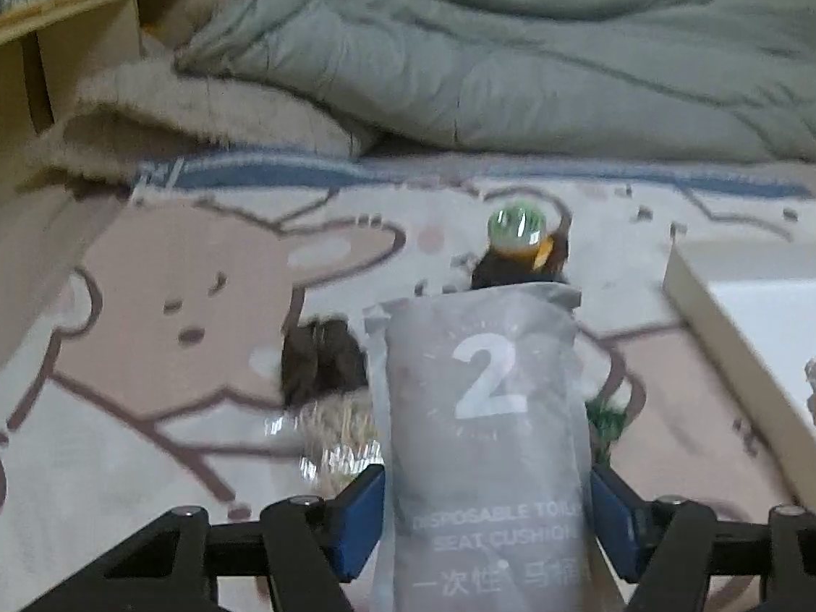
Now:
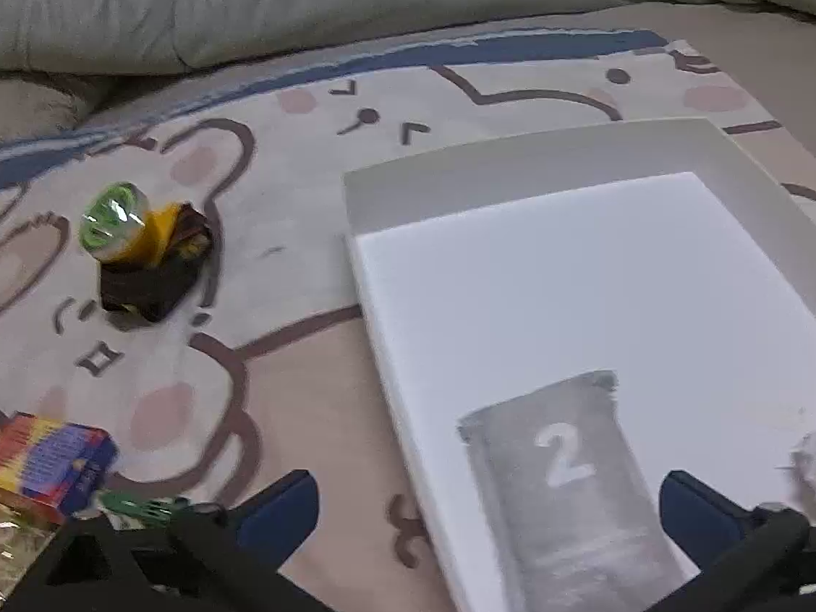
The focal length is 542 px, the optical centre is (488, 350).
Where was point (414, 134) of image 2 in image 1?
[677, 233]
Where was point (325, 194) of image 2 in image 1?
[634, 257]
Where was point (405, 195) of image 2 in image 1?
[700, 265]
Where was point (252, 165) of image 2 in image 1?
[571, 226]
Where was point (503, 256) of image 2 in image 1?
[757, 312]
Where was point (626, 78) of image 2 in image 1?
[794, 217]
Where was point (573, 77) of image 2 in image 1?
[763, 211]
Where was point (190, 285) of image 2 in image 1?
hidden
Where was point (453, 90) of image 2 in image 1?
[693, 207]
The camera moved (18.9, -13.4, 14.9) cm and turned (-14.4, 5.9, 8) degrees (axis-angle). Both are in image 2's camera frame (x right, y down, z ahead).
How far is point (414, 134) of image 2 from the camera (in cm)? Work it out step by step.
Match in image 1: (677, 233)
Lens distortion: too large to triangulate
Depth by eye ~ 40.2 cm
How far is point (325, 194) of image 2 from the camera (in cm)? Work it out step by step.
Match in image 1: (634, 257)
Lens distortion: too large to triangulate
Depth by eye ~ 36.1 cm
